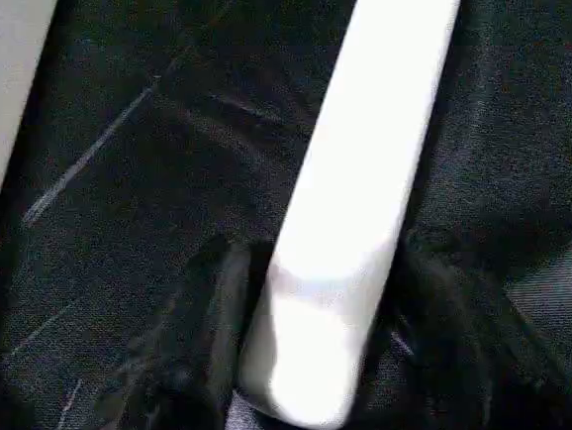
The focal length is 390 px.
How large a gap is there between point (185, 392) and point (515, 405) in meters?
0.052

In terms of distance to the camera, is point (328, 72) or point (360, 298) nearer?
point (360, 298)

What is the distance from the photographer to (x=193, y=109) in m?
0.134

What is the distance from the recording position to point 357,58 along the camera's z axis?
114 mm

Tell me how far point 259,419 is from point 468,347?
57 mm

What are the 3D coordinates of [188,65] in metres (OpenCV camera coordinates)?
(-0.035, -0.053, 0.141)

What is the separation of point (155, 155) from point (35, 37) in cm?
6.9

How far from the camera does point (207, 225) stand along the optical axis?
11.9 cm

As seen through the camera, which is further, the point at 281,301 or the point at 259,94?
the point at 259,94

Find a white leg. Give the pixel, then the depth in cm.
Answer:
[365, 179], 10.3 cm

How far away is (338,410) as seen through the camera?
88 mm

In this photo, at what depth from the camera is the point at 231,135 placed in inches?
5.06

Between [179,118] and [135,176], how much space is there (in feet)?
0.081

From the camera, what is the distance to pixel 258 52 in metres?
0.137

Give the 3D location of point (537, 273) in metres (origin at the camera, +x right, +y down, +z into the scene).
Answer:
(0.063, 0.015, 0.097)

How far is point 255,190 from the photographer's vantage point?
120mm

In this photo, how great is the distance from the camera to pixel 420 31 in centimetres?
11.5

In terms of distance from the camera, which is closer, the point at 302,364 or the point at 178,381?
the point at 178,381
